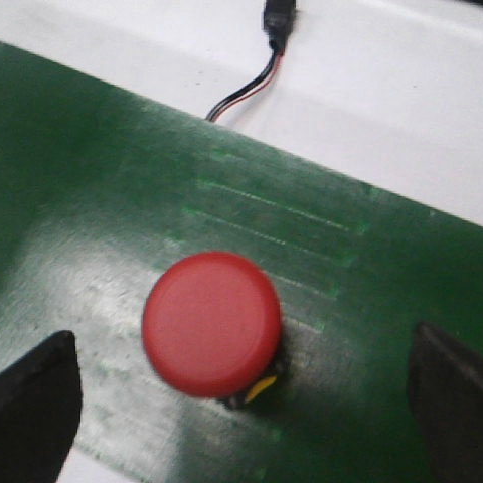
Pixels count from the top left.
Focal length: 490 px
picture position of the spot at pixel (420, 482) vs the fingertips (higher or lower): Lower.
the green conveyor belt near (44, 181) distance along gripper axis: 0.131 meters.
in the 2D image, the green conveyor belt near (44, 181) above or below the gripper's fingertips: Above.
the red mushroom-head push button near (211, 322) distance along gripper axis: 0.024 meters.
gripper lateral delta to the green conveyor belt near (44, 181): Left: 0.097 meters.
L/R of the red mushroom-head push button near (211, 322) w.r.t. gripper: Left.
